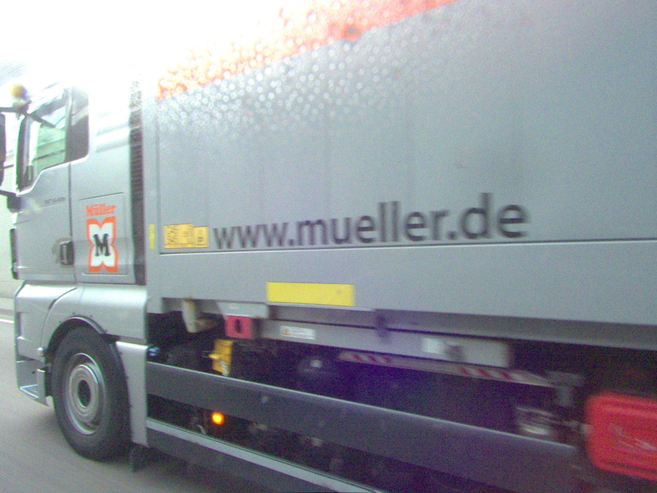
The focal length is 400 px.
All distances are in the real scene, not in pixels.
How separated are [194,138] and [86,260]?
146 cm

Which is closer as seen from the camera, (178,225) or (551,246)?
(551,246)

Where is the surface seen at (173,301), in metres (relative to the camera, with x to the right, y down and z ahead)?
(-0.92, 0.31, 2.37)

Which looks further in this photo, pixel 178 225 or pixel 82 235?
pixel 82 235

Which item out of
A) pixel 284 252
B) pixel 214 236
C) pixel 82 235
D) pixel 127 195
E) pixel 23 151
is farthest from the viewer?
pixel 23 151

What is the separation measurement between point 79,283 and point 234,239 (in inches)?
65.5

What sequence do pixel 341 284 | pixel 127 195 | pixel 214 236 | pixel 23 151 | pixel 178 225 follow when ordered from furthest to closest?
pixel 23 151 > pixel 127 195 > pixel 178 225 > pixel 214 236 > pixel 341 284

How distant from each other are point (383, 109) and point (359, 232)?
52 centimetres

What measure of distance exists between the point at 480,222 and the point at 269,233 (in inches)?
41.2

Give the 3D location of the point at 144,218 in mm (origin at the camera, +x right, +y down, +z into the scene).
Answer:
(-1148, -167, 2507)

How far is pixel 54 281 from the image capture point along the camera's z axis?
321 cm

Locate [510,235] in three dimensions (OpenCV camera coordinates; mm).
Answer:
(654, -39, 1452)

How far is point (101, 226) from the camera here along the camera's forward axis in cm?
291

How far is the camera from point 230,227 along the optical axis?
218 cm

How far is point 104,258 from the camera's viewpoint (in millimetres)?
2861

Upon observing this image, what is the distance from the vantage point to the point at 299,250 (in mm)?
1918

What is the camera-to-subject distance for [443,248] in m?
1.58

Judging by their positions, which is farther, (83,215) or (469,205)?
(83,215)

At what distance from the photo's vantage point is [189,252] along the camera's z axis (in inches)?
90.8

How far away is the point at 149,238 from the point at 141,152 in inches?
20.6

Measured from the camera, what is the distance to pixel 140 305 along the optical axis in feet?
8.49

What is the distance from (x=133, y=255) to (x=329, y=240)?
1616 mm

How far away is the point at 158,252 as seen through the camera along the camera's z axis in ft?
8.02
